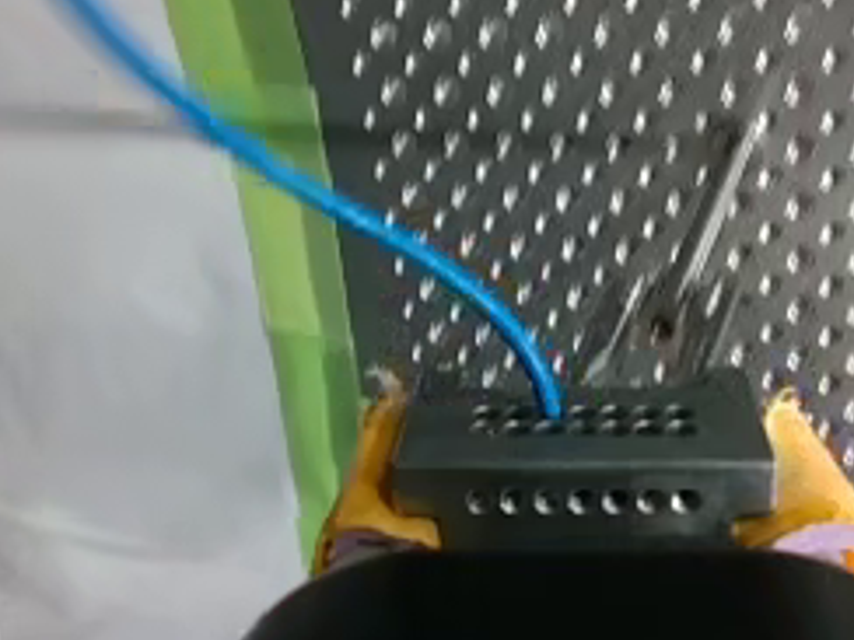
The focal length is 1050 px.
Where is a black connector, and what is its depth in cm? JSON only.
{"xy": [582, 473], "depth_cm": 11.0}
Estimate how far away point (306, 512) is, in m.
0.489
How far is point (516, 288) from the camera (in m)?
0.395
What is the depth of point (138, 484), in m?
0.530
